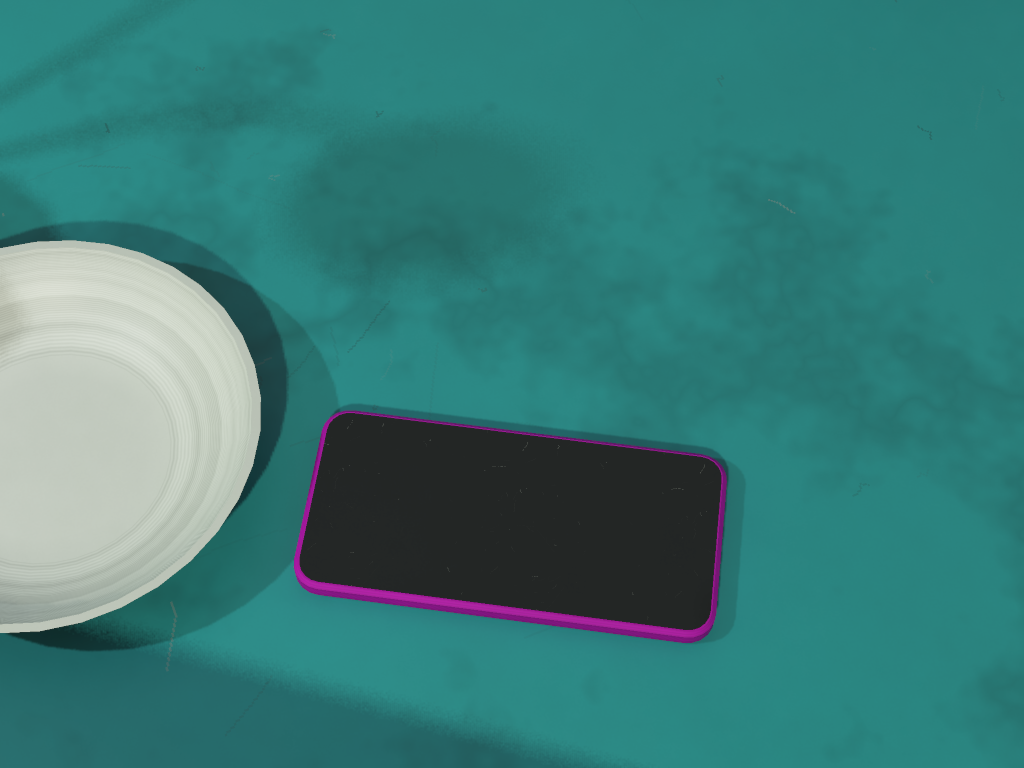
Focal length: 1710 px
Prompt: How far away does the phone at x=514, y=526 sit from the point where this was shot?
Response: 58.1 cm

Prompt: How distant is the point at x=960, y=666 from the phone at x=514, y=526?
Response: 15.5 cm

Prompt: Please tell me the depth of the point at x=960, y=666 as seen from the camera.
Response: 56.7 cm

Prompt: Is it more than 100 cm from the camera to the point at x=166, y=304? Yes or no?
Response: no

Prompt: Depth estimate for the point at x=754, y=476, please.
Response: 60.1 cm

